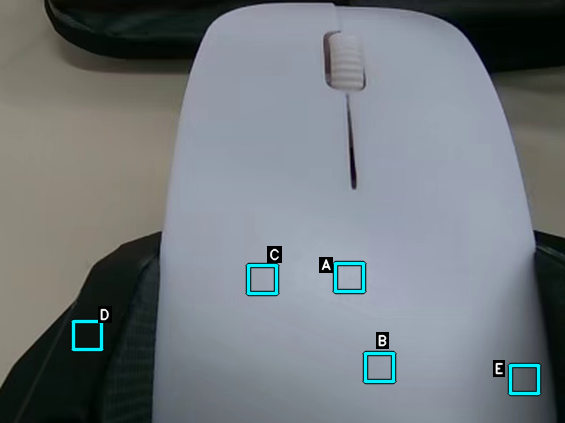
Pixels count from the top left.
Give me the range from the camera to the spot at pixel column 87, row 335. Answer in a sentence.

The spot at pixel column 87, row 335 is at a depth of 67 mm.

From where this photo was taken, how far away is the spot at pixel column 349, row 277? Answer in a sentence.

The spot at pixel column 349, row 277 is at a depth of 77 mm.

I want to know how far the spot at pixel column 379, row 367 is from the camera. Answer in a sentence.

The spot at pixel column 379, row 367 appears at a camera distance of 72 mm.

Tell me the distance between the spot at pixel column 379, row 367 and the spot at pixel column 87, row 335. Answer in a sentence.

A straight line from the spot at pixel column 379, row 367 to the spot at pixel column 87, row 335 would be 36 mm long.

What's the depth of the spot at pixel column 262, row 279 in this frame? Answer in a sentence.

Relative to the camera, the spot at pixel column 262, row 279 sits at a depth of 77 mm.

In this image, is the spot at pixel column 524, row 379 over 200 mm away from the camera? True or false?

false

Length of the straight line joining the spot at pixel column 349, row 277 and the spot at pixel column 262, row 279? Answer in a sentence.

The direct distance between the spot at pixel column 349, row 277 and the spot at pixel column 262, row 279 works out to 12 mm.

